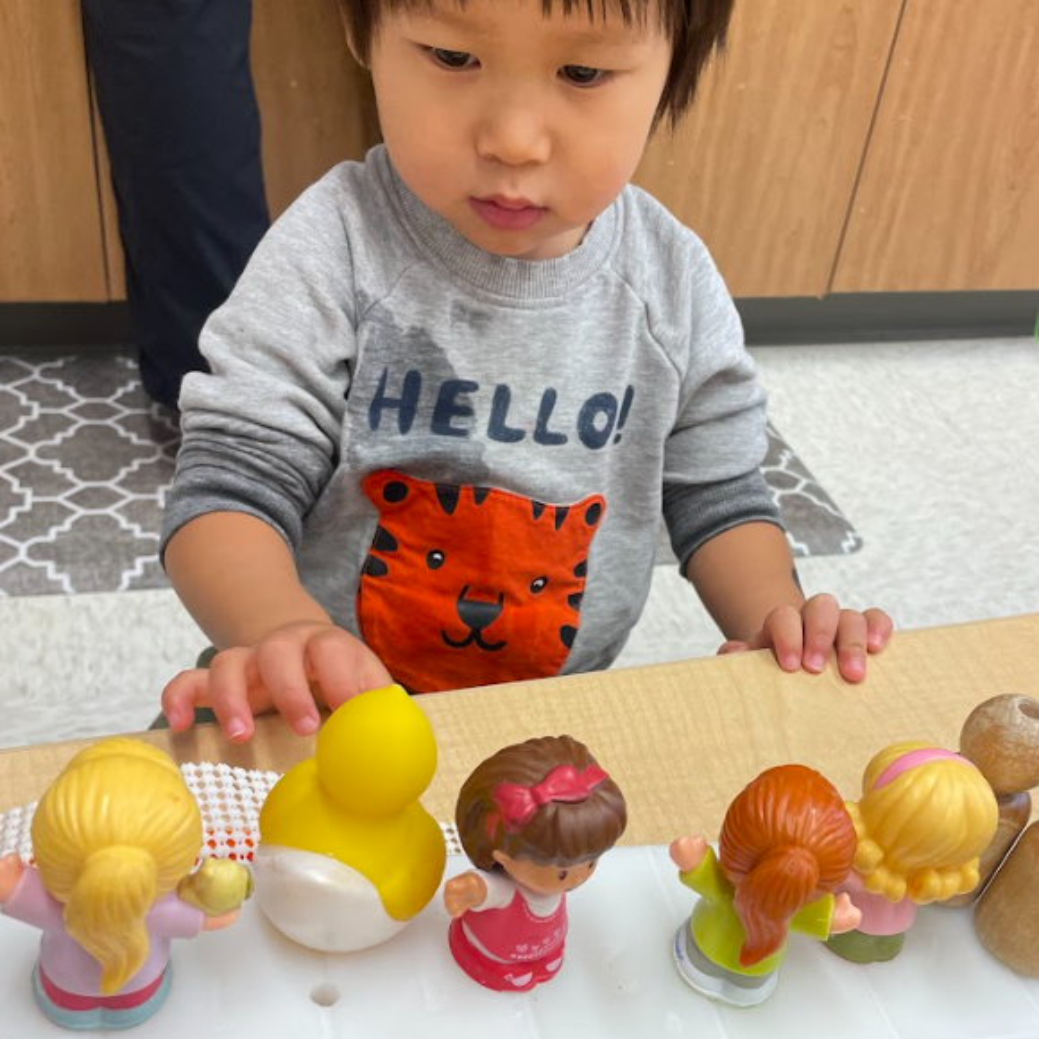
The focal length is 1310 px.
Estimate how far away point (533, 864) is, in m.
0.407
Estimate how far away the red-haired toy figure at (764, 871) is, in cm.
42.7
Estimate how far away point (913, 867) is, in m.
0.445
